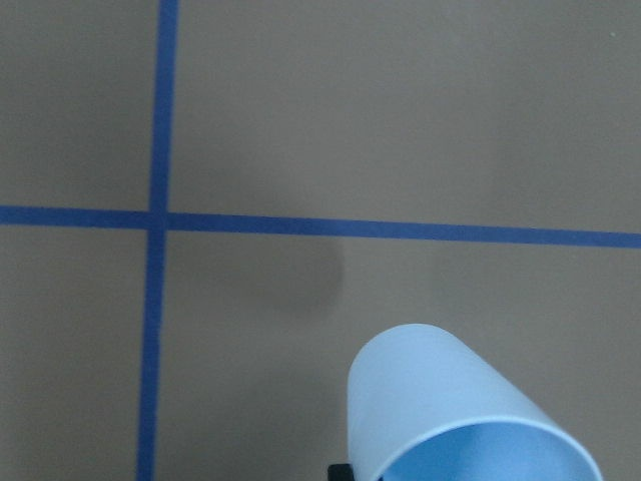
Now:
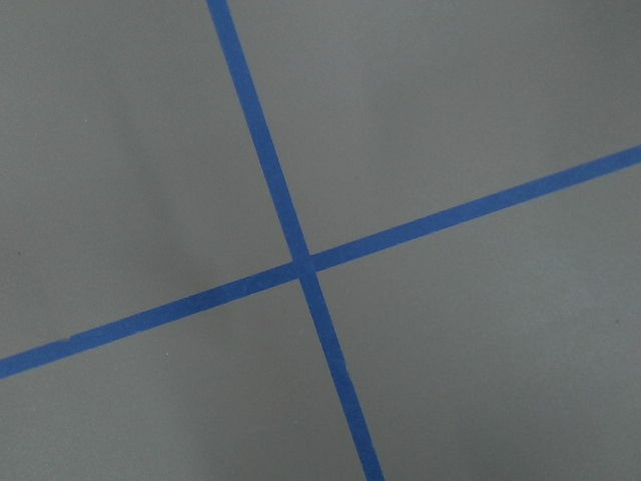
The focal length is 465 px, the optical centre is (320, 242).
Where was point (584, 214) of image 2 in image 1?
[436, 270]
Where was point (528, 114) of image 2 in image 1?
[418, 161]
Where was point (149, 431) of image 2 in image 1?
out of view
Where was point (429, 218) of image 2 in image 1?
[294, 220]
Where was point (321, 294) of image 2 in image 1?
[163, 252]
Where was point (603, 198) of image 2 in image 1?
[458, 262]
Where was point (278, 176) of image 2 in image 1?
[162, 124]
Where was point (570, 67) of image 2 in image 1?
[470, 134]
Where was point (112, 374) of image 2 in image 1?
out of view
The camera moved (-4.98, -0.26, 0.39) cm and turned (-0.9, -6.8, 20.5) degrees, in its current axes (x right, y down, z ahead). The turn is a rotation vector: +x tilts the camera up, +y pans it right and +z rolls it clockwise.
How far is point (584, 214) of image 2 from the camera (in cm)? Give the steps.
Same point in image 1: (436, 270)
Lens distortion: small
Without the rotation = (436, 270) rotated by (0.9, 6.8, -20.5) degrees = (497, 210)
Parallax in x = 497 - 584 = -87 px
Pixels from centre = 497 - 320 = 177 px
Depth = (focal length × move right - pixels from centre × move ahead) / parallax = (465 × (-4.98) - 177 × 0.39) / (-87) = (-2315.7 - 69.03) / (-87) = -2384.73 / (-87) = 27.4 cm
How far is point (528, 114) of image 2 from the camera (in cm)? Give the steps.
Same point in image 1: (418, 161)
Lens distortion: small
Without the rotation = (418, 161) rotated by (0.9, 6.8, -20.5) degrees = (439, 111)
Parallax in x = 439 - 528 = -89 px
Pixels from centre = 439 - 320 = 119 px
Depth = (focal length × move right - pixels from centre × move ahead) / parallax = (465 × (-4.98) - 119 × 0.39) / (-89) = (-2315.7 - 46.41) / (-89) = -2362.11 / (-89) = 26.5 cm
